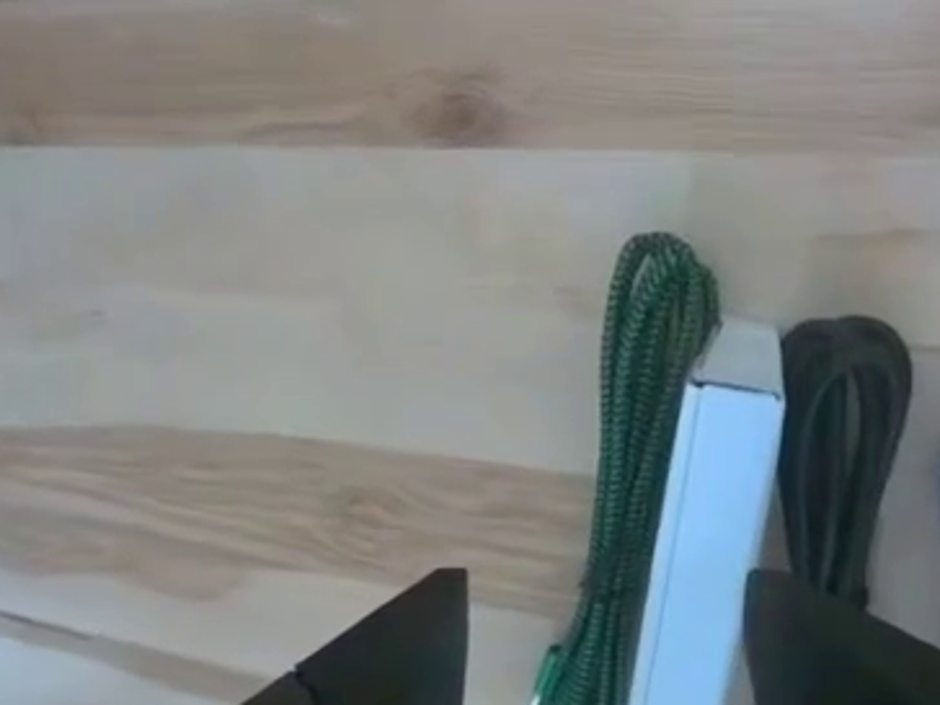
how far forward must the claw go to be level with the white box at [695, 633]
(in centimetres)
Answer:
3.4 cm in the pointing direction.
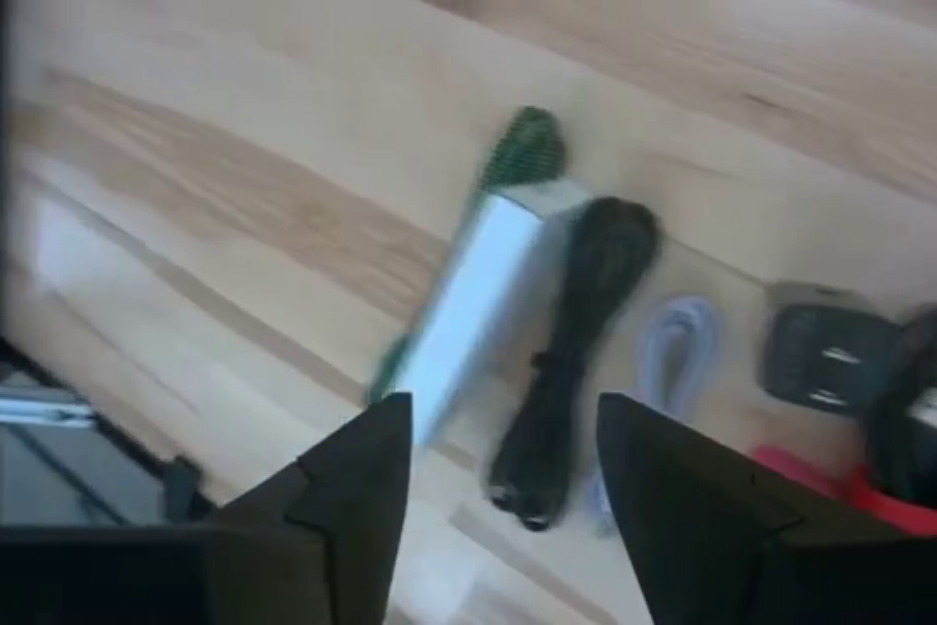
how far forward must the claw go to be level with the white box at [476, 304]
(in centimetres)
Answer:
5.8 cm in the pointing direction.
